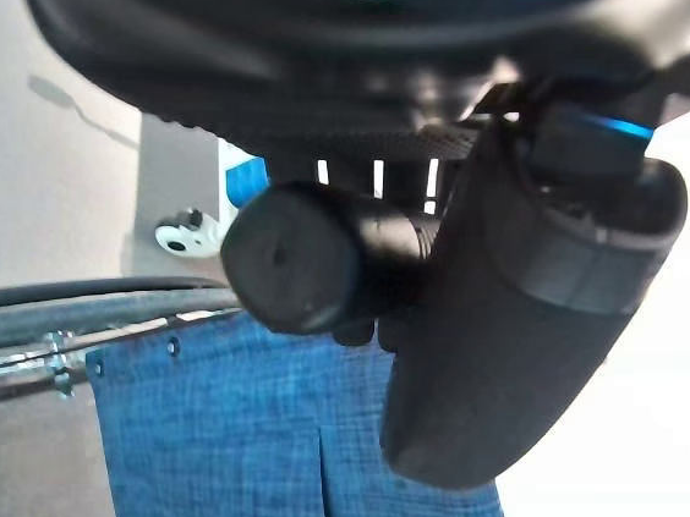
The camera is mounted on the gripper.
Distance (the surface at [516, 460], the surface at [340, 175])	90 millimeters
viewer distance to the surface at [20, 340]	191 millimeters
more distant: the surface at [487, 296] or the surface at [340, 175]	the surface at [340, 175]
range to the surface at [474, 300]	61 millimeters
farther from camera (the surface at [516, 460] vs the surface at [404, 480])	the surface at [404, 480]
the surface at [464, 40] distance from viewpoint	45 millimeters
